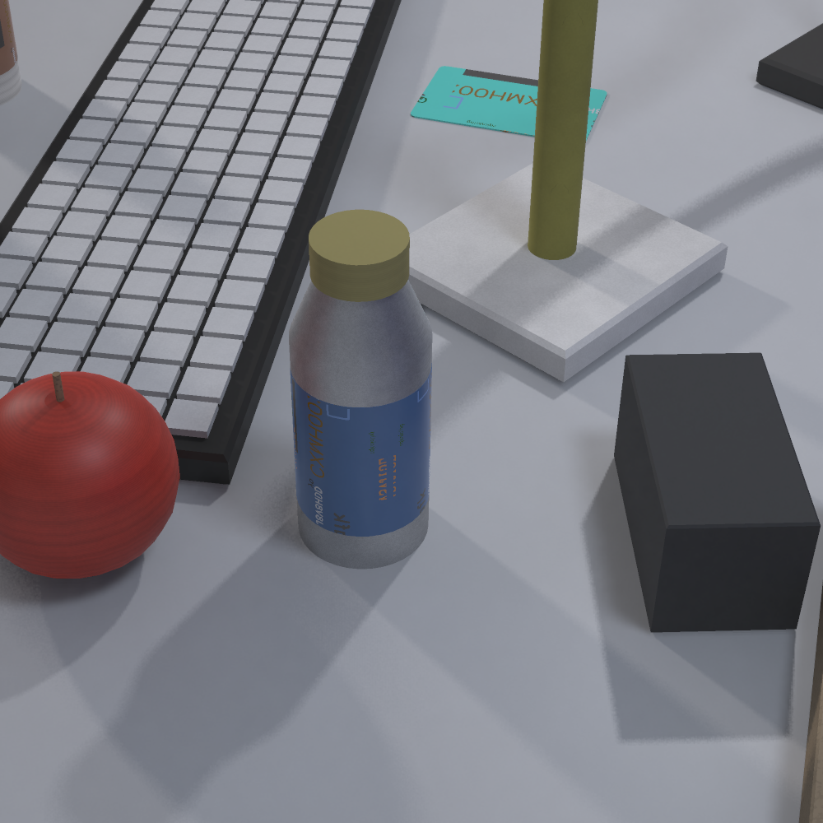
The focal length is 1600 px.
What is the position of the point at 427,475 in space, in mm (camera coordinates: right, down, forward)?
(5, 21, 526)

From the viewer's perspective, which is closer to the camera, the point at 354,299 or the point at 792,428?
the point at 354,299

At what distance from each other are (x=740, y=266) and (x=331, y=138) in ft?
0.630

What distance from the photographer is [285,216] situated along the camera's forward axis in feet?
2.184

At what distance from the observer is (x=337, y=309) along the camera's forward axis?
47.4 centimetres

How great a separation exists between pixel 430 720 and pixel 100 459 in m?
0.128

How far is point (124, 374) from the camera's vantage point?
1.916 ft

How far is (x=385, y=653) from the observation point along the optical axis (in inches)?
19.75

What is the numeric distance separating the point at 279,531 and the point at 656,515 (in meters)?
0.131

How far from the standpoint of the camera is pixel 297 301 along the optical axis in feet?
2.125

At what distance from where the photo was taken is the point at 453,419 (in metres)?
0.591

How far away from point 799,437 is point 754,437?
0.262 ft

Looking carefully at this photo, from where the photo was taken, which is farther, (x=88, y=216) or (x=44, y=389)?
(x=88, y=216)

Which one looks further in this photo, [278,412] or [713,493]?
[278,412]

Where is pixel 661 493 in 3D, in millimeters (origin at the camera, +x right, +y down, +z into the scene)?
(77, 25, 490)

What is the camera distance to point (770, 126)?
0.762m

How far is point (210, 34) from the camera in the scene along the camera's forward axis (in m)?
0.800
